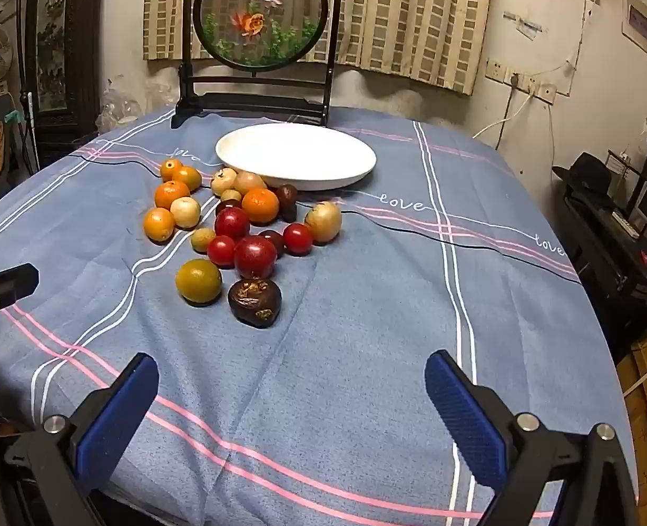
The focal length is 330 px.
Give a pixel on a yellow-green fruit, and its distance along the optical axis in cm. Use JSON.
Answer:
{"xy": [198, 280], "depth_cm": 26.0}

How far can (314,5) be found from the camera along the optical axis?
0.526m

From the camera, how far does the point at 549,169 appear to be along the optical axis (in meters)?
1.178

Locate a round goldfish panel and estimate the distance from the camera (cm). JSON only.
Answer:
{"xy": [263, 13], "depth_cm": 54.0}

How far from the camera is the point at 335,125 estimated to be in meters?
0.699

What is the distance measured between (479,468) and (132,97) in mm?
1891

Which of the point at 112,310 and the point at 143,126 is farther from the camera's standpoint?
the point at 143,126

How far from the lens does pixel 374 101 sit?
1.225 m

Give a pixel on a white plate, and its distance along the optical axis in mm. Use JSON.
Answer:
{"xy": [297, 154], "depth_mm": 545}

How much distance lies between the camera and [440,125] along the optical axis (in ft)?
4.003

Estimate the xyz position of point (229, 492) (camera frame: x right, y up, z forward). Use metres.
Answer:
(-0.050, -0.133, 0.147)

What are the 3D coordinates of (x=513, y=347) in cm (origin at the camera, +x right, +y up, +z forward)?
(18.7, -8.1, 27.0)

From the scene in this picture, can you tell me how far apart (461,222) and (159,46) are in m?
1.505

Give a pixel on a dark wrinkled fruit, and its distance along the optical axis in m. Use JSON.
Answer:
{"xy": [253, 301], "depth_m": 0.256}

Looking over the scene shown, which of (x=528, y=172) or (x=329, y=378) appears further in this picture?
(x=528, y=172)

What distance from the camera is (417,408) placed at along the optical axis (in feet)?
0.706

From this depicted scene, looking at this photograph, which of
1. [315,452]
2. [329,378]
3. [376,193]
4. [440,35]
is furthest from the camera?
[440,35]

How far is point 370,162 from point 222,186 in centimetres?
23.5

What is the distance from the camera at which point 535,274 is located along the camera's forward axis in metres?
0.359

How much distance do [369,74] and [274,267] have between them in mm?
1160

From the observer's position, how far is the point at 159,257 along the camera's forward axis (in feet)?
1.032
